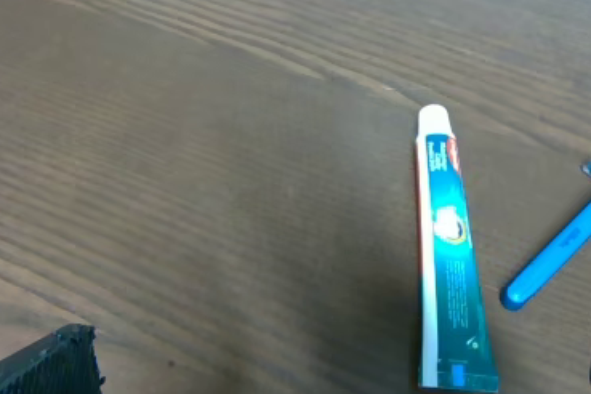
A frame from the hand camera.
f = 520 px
**how much do we shift the wrist sideways to center the fingers on the toothpaste tube
[inches] Roughly is fine.**
2 inches to the right

**How much up or down, in gripper terms, separates the jaws' aim from the toothpaste tube? [inches] Roughly is fine.**
4 inches down

**From where this photo was taken, how far away is the toothpaste tube? [inches] Roughly is fine.**
8 inches

